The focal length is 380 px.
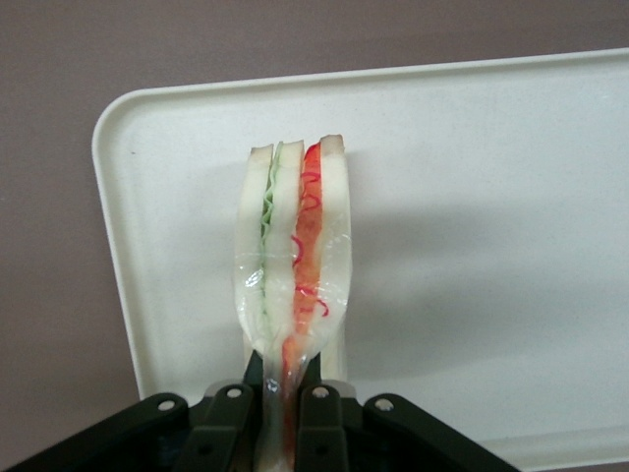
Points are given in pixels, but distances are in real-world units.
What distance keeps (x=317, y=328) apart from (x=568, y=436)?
0.800ft

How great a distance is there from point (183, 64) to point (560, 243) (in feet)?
0.828

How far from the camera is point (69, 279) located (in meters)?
0.234

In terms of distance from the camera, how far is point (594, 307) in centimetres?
24.9

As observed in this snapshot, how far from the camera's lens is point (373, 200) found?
230 mm

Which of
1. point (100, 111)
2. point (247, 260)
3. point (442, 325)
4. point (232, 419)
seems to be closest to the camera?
point (232, 419)

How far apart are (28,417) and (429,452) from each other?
0.277m

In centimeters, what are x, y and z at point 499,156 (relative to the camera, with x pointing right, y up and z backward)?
(11.0, 5.1, -22.9)

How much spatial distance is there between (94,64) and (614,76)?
0.299 metres

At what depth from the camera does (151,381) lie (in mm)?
245

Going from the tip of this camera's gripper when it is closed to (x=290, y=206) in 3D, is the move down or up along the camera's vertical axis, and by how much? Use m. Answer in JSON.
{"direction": "up", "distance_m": 0.066}

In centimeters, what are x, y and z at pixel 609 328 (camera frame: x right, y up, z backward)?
(19.5, -5.9, -25.3)

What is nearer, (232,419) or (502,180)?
(232,419)

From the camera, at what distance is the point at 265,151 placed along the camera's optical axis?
6.61 inches

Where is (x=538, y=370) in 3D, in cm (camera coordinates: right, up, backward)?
(14.9, -8.7, -25.6)

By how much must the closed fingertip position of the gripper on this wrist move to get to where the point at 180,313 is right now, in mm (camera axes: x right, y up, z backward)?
(-74, 7, -75)

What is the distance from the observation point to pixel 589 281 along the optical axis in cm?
24.6

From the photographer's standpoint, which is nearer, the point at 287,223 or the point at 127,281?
the point at 287,223

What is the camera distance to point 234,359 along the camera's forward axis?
0.246 metres

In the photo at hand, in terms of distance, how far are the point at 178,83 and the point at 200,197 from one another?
0.214ft

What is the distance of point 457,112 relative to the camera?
0.731 feet

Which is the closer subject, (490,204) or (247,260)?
(247,260)

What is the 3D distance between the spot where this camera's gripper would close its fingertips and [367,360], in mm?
99

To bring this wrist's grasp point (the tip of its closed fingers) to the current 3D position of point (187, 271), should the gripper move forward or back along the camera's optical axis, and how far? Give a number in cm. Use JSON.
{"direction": "forward", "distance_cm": 7.1}

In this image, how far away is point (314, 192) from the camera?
149 millimetres

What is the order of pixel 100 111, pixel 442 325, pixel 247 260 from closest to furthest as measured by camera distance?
pixel 247 260 → pixel 100 111 → pixel 442 325

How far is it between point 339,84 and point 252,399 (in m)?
0.174
